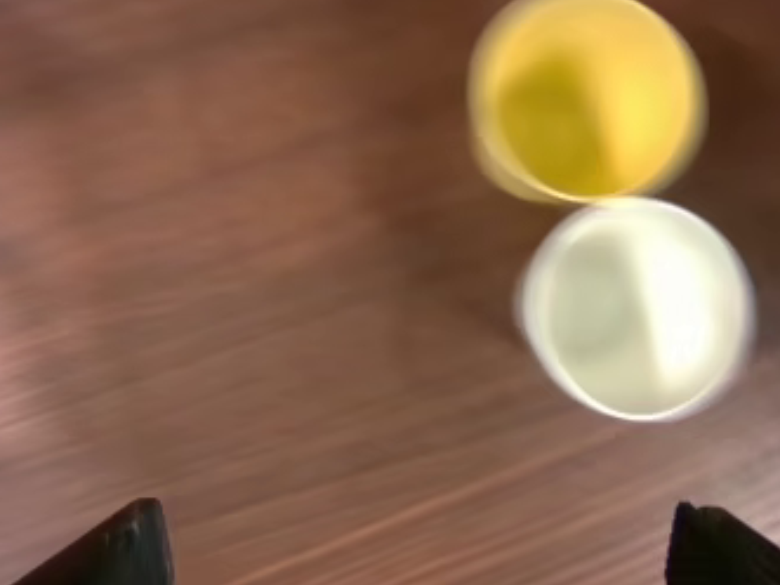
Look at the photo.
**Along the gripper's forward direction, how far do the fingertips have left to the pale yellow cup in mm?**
269 millimeters.

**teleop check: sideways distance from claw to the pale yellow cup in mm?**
Right: 62 millimeters.

